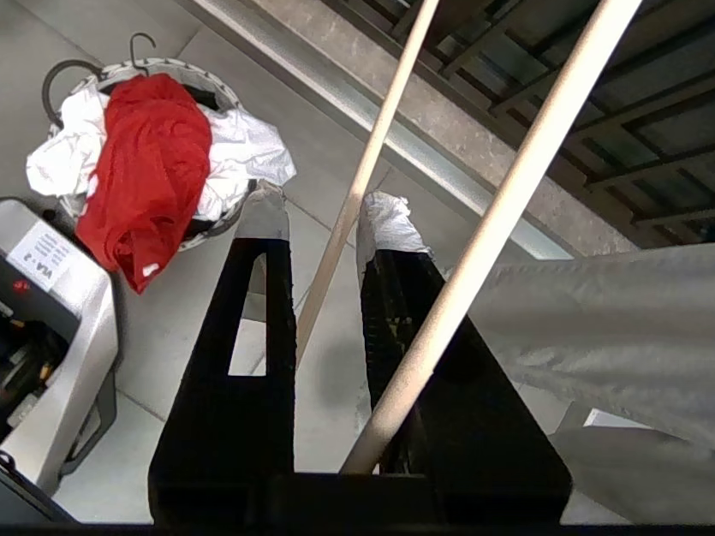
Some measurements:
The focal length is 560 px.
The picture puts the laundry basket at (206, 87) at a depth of 1108 millimetres.
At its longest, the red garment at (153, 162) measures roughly 386 millimetres.
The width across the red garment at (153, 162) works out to 195 millimetres.
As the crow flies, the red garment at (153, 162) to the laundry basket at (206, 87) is 205 millimetres.
